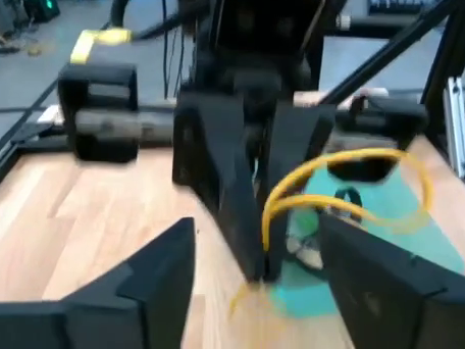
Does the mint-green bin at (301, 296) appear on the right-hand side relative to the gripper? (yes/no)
Yes.
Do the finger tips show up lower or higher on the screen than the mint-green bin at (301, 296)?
Higher.
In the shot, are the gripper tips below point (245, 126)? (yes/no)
Yes.
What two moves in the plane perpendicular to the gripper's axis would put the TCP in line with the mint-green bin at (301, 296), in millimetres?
right: 73, then down: 196
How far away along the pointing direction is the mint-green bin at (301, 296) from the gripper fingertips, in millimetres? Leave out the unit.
192
